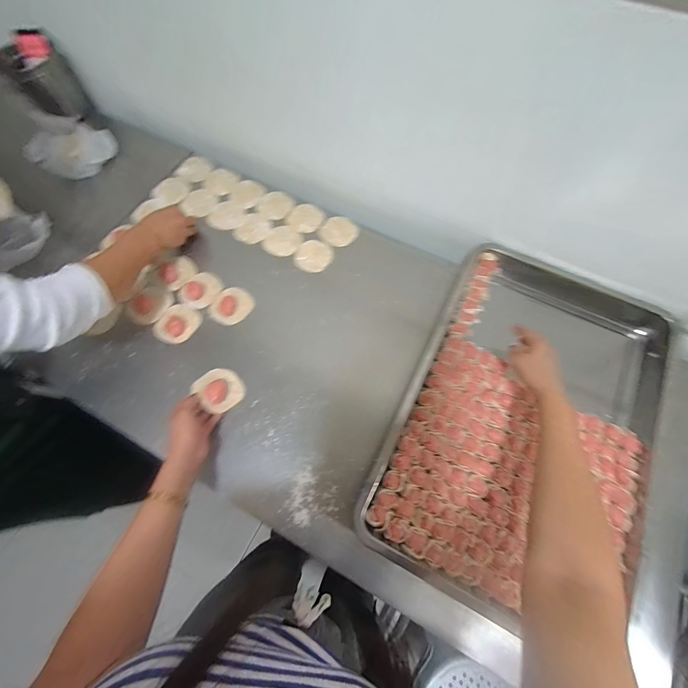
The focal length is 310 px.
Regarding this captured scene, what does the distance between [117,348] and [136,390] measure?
99mm

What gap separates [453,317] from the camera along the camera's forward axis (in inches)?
23.29

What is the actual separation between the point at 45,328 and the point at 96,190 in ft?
1.894

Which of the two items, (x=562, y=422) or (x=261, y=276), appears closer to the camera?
(x=562, y=422)

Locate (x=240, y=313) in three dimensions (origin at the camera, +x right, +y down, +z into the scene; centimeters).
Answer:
(-20.7, -6.1, 62.8)

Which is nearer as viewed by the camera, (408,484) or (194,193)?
(408,484)

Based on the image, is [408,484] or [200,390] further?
[200,390]

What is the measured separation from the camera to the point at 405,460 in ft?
1.655

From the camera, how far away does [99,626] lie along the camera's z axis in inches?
12.14

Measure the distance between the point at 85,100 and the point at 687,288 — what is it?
4.578ft

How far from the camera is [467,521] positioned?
0.465 m

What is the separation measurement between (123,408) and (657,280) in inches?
38.69

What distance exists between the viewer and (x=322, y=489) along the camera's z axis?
1.676ft

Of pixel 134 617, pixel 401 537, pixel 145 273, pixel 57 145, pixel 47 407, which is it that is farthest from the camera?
pixel 57 145

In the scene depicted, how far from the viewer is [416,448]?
50.8 cm

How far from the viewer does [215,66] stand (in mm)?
867

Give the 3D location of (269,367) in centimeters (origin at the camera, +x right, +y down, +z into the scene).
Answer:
(-13.8, 4.5, 58.5)

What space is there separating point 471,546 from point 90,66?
1.335 meters

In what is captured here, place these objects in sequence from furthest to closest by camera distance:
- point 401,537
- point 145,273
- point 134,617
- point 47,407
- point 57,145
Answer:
point 57,145 → point 145,273 → point 47,407 → point 401,537 → point 134,617

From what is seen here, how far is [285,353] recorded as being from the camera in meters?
0.597

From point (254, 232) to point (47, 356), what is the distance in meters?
0.449

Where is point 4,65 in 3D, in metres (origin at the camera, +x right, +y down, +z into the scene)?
(-0.747, -0.614, 0.693)

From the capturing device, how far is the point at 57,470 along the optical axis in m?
0.569
